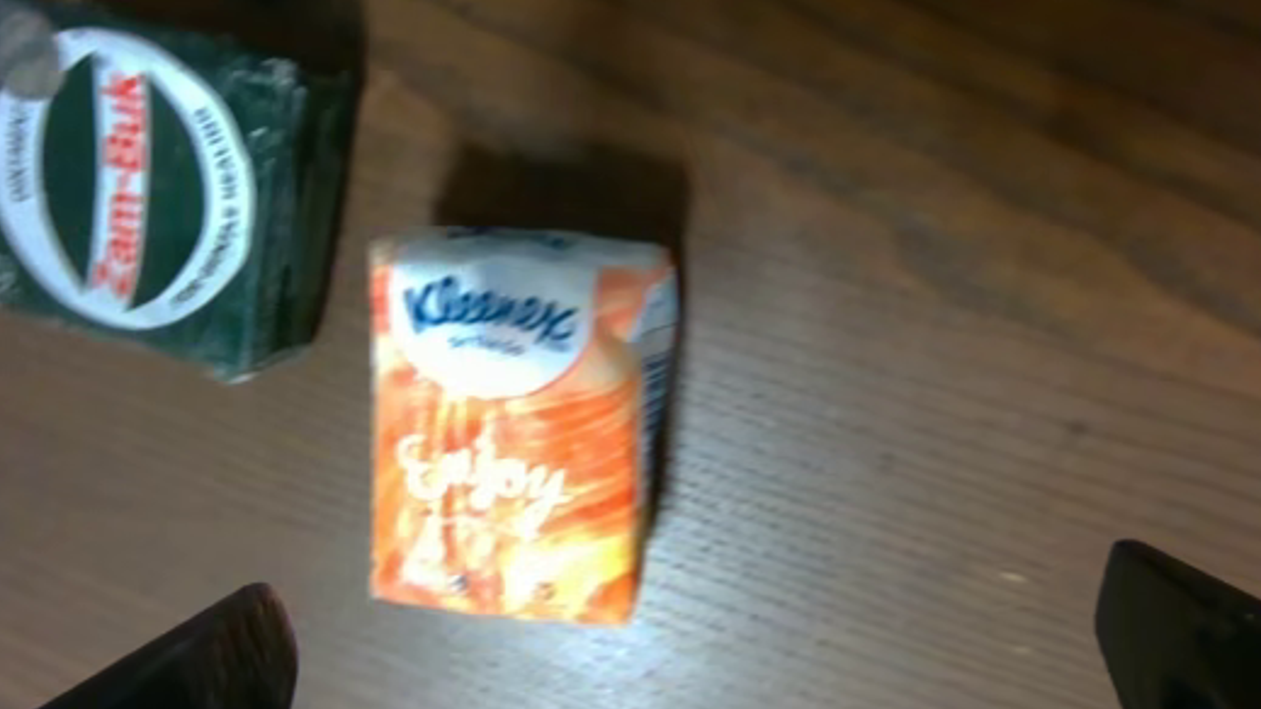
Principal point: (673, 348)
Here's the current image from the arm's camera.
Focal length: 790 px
1. In inches, what is the displacement from the camera's optical center to the orange tissue pack? Use the axes x right, y down, z forward.
[-1.0, -0.2, 5.4]
